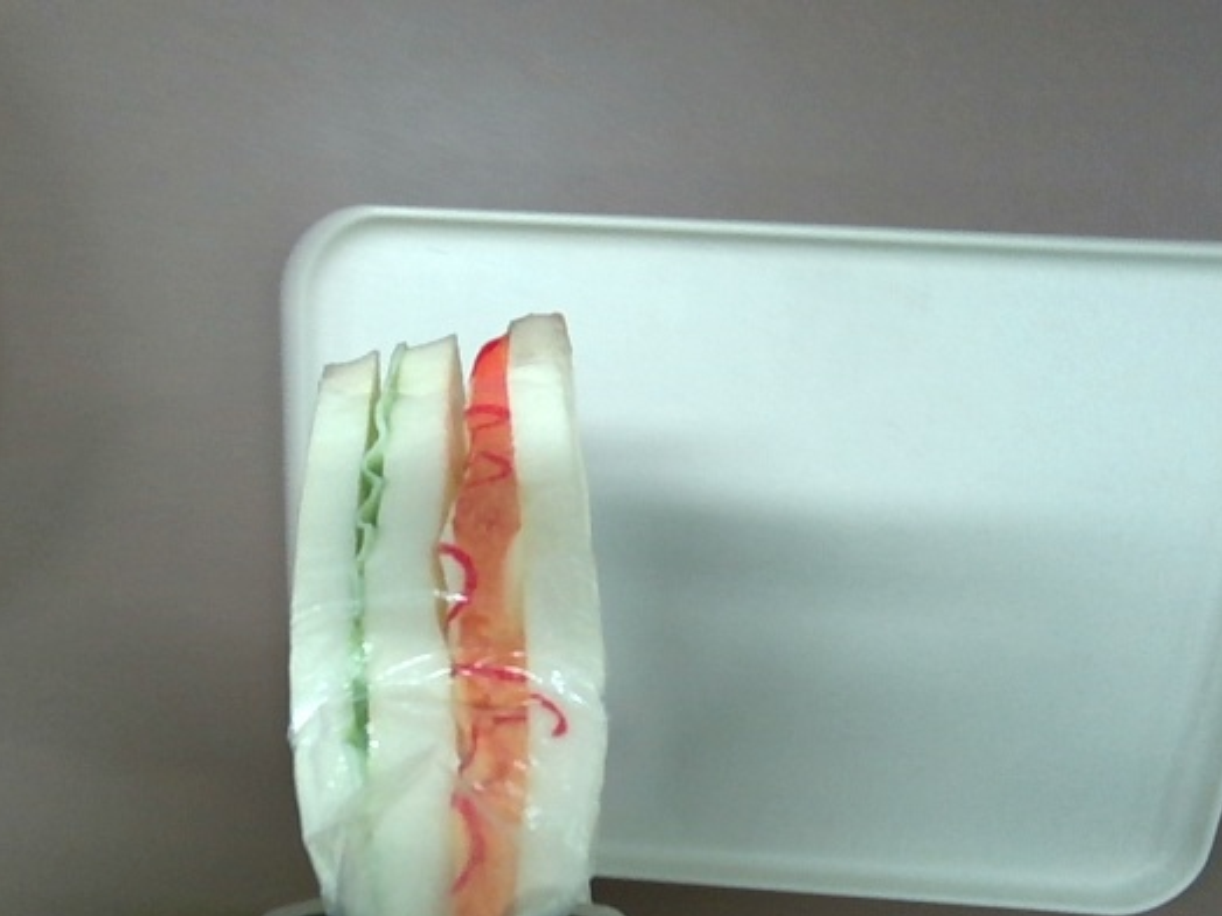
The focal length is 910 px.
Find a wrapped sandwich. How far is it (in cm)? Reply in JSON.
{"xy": [449, 704], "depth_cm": 12.4}
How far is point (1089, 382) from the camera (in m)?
0.333
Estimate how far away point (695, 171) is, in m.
0.324
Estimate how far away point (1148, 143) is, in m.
0.311
